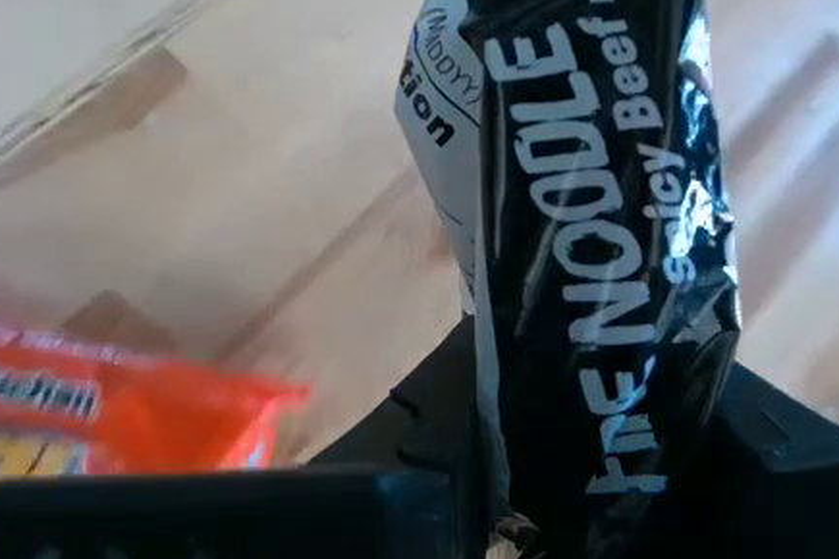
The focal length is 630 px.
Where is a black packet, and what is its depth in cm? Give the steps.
Position in the image: (596, 438)
Endpoints: (452, 241), (731, 220)
Apparent size = sqrt((731 - 452)^2 + (241 - 220)^2) = 280 px
True size ≈ 3.0 cm
Depth = focal length * true size / apparent size = 630 * 3.0 / 280 = 6.8 cm
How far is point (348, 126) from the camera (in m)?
0.221
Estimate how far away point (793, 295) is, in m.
0.346
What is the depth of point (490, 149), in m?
0.063
